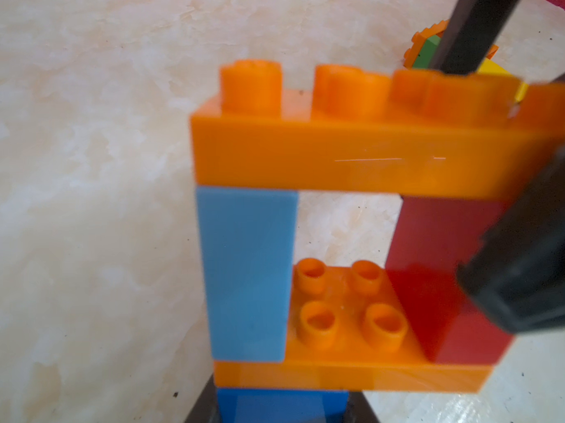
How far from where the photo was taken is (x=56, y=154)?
187mm

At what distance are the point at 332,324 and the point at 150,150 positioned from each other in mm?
186

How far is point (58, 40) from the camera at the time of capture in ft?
0.81

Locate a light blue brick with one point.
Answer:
(246, 270)

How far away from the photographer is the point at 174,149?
0.664 ft

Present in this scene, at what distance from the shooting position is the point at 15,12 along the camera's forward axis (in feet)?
0.84

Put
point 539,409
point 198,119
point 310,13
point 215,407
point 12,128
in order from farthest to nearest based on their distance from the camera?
point 310,13
point 12,128
point 539,409
point 215,407
point 198,119

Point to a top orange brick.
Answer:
[353, 155]

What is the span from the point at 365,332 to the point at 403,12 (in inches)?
16.62

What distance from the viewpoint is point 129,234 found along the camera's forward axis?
0.17m

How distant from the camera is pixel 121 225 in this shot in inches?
6.64

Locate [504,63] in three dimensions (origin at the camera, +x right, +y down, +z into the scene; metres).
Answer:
(0.262, -0.164, 0.328)

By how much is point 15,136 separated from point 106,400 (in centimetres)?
17.8

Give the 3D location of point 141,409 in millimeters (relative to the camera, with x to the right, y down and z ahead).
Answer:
(-65, 86, 126)

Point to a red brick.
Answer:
(443, 297)

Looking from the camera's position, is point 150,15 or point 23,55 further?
point 150,15

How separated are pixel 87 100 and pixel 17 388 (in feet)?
0.60

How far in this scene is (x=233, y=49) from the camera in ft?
0.89

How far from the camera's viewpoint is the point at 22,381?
0.12m

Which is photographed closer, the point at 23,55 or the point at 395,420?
the point at 395,420
